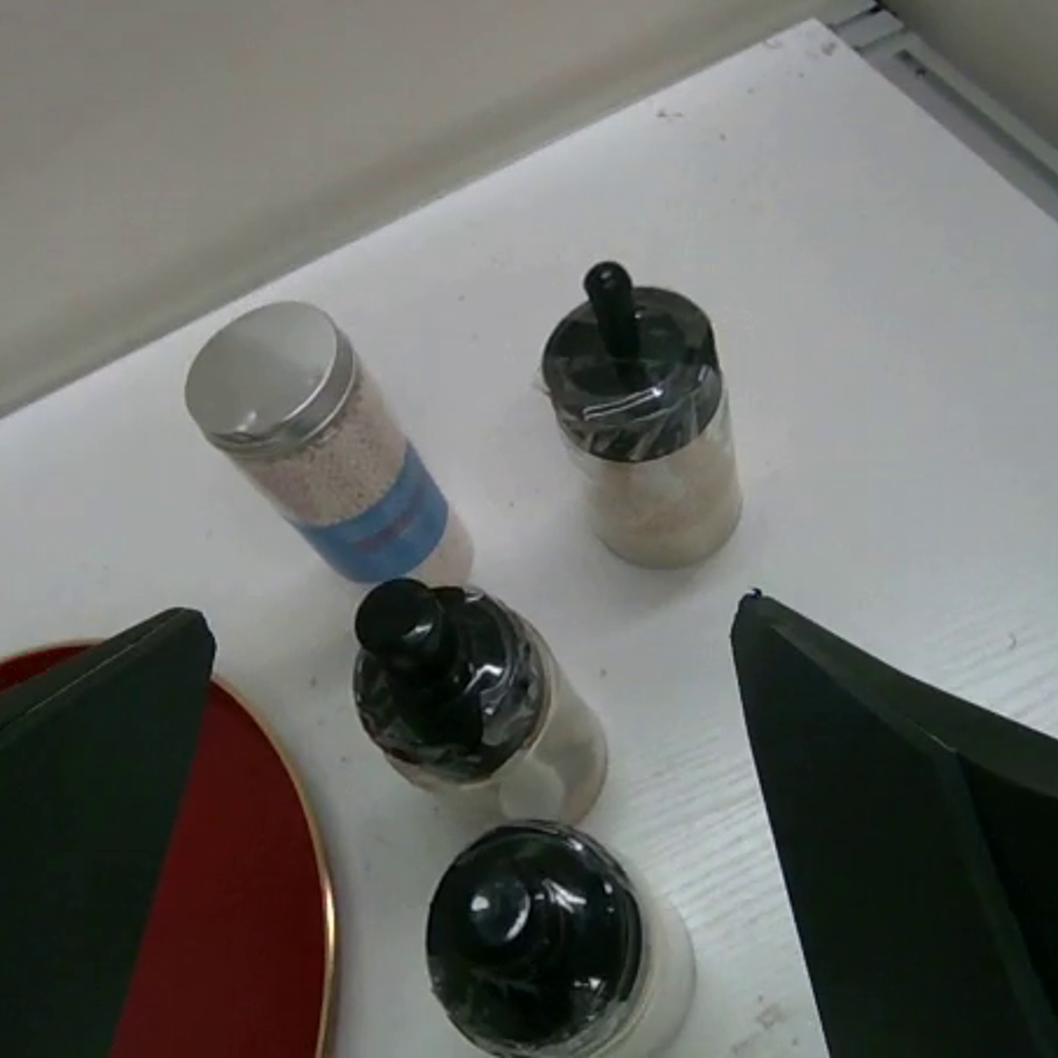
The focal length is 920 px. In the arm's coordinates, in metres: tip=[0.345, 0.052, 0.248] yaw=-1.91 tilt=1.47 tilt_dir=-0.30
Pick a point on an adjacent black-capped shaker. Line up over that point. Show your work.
Adjacent black-capped shaker: pixel (465, 701)
Going straight down, the gripper lands at: (681, 893)
Error right in the image ≈ -0.042 m
Error up in the image ≈ 0.035 m
Image right, in the arm's axes = (cos(yaw), sin(yaw)) = (cos(-1.91), sin(-1.91)) = (-0.333, -0.943)
Image up, in the arm's axes = (-sin(yaw), cos(yaw)) = (0.943, -0.333)
Move = error right * image right + error up * image up = -0.042 * (-0.333, -0.943) + 0.035 * (0.943, -0.333) = (0.047, 0.028) m
Target = tip + move = (0.345, 0.052) + (0.047, 0.028) = (0.392, 0.080) m
Distance to move = sqrt(0.047^2 + 0.028^2) = 0.055 m
Lined up before the move (within 0.02 m)? 0.055 >= 0.02, so no
